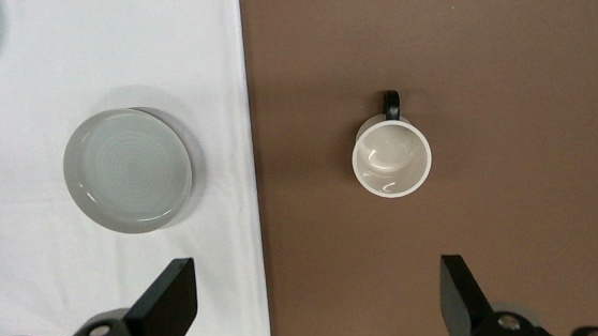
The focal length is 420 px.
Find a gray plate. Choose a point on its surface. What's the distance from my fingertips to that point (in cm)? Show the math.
Where the fingertips would meet: at (318, 263), depth: about 16.4 cm
Gray plate: at (128, 169), depth: about 59.6 cm
Forward = object depth - fingertip depth = 59.6 - 16.4 = 43.2 cm
Right of the fingertips: about -30.4 cm
Down from the fingertips: about 2.2 cm
Total distance = sqrt(forward^2 + right^2 + down^2) = sqrt(43.2^2 + (-30.4)^2 + 2.2^2) = 52.9 cm
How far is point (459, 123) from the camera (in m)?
0.569
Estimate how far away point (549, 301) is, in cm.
60.6
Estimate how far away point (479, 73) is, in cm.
55.6
